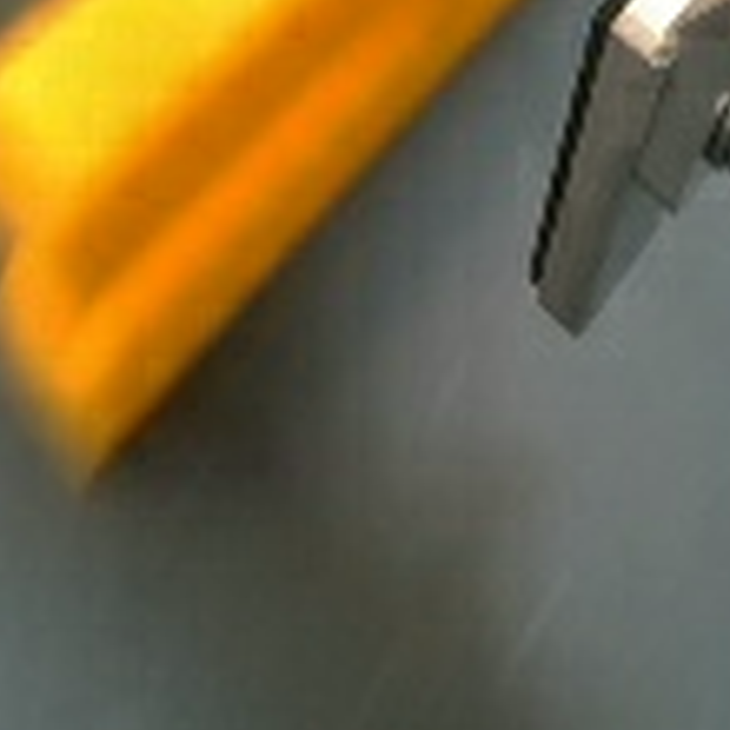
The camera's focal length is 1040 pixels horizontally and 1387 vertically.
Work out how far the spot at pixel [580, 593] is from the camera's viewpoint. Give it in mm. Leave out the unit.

161

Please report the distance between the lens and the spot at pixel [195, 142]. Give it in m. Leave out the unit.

0.127

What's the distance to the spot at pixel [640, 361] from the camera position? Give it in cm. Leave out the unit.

17.7

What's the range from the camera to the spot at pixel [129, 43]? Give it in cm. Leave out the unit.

12.0

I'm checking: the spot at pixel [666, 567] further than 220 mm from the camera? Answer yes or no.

no

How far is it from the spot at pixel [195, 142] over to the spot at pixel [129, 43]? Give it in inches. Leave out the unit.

0.5

